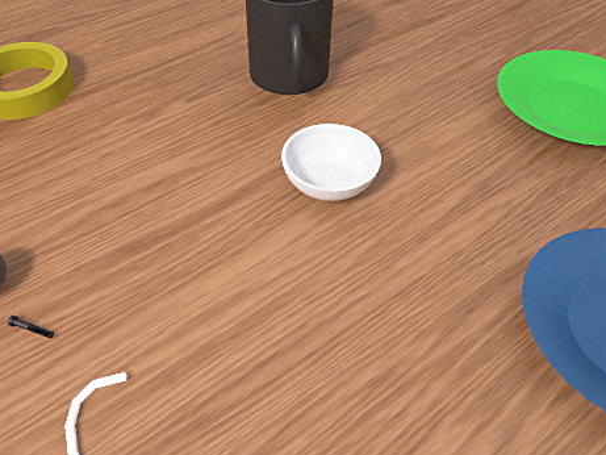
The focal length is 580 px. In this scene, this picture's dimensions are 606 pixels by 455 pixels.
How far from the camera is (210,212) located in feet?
1.573

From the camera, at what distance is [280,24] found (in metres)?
0.527

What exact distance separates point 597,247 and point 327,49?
30.7cm

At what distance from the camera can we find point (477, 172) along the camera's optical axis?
1.697 ft

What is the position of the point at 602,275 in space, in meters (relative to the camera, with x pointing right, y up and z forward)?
(0.225, -0.036, 0.441)

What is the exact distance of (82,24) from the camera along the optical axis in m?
0.669

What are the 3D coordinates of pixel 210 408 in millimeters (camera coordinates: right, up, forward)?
(-59, -116, 369)

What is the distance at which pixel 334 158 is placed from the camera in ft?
1.695

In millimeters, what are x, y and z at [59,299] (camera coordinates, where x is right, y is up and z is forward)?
(-180, -53, 420)

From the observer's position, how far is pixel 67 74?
1.884ft

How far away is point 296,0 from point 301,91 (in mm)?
97

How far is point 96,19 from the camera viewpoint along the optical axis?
677 millimetres

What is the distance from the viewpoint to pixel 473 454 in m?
0.355

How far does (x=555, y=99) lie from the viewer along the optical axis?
0.583 meters
